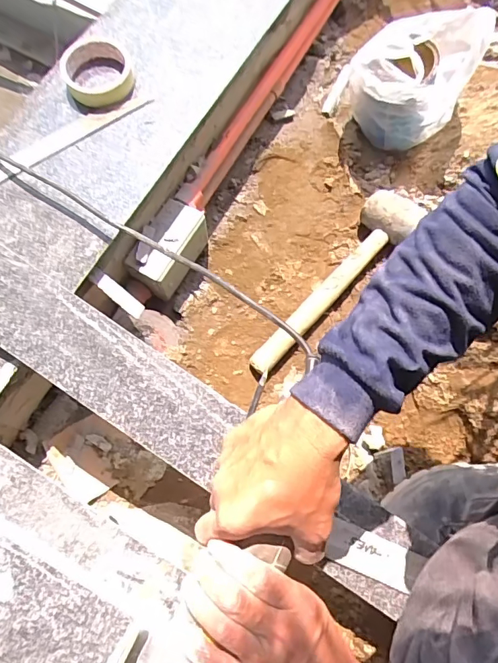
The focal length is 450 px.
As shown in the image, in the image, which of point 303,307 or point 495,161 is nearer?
point 495,161

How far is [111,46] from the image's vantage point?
1.968 feet

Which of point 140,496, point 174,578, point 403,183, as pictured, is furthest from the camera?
point 403,183

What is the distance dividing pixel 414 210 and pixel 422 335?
41.3cm

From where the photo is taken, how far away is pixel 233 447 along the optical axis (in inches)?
13.70

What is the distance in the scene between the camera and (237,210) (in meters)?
0.71

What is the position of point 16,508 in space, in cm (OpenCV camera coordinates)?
(-22.8, 17.3, 44.6)

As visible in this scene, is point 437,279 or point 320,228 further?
point 320,228

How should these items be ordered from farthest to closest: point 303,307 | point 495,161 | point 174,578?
point 303,307, point 174,578, point 495,161

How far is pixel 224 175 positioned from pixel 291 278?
8.72 inches

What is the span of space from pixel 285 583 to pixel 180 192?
49.8cm

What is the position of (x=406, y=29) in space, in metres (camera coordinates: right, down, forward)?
(0.229, -0.441, 0.663)

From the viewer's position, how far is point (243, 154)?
75.0cm

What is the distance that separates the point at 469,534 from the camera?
12.23 inches

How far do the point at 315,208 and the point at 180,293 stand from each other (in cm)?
25.6

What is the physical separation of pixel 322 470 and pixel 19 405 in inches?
16.14

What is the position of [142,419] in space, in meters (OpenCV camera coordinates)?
(-0.112, 0.092, 0.476)

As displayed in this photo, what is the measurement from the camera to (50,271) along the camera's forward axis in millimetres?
524

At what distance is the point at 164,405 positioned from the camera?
48.1 cm

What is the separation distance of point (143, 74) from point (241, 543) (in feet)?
1.93

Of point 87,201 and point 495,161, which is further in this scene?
point 87,201

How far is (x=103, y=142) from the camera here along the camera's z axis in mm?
574

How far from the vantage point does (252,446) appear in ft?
1.08
